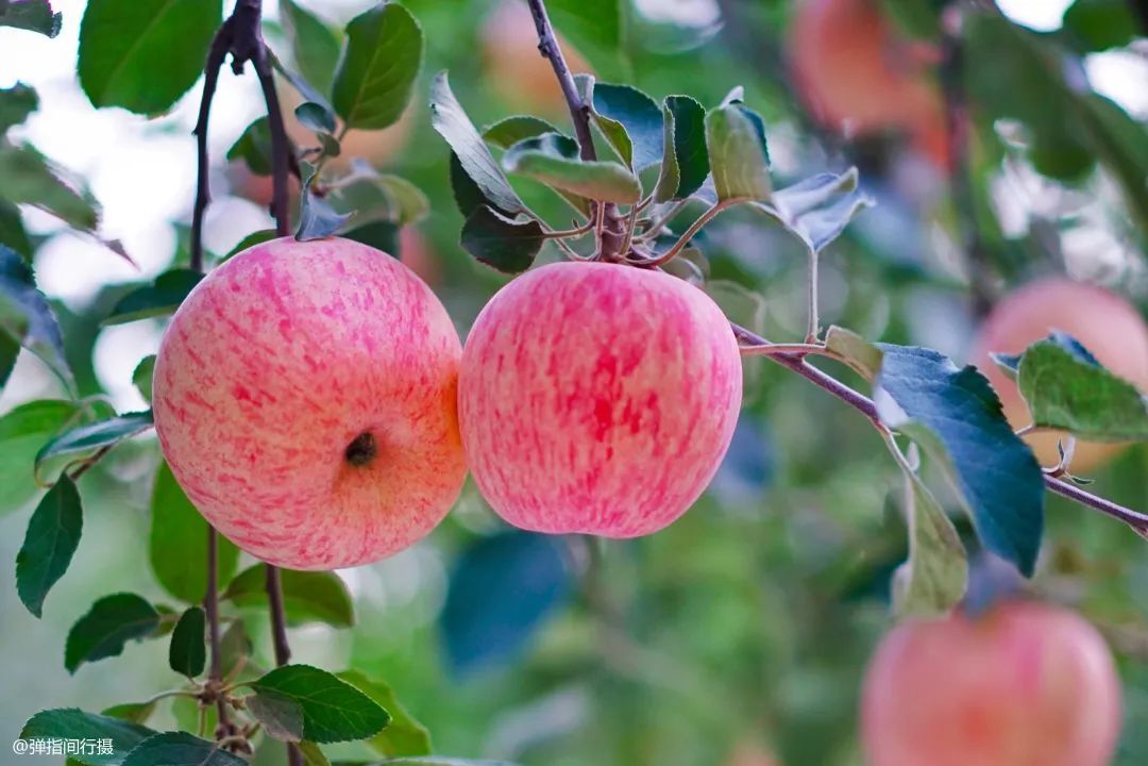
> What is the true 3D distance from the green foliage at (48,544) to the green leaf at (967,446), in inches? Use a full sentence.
Going straight from the green foliage at (48,544) to the green leaf at (967,446) covers 9.8 in.
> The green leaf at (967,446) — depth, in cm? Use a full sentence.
The range from the camera to the green leaf at (967,446) is 42.4 cm.
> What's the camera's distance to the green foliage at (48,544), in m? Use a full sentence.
In this image, the depth of the green foliage at (48,544) is roughly 0.482 m.
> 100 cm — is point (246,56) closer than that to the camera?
yes
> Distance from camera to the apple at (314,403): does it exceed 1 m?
no
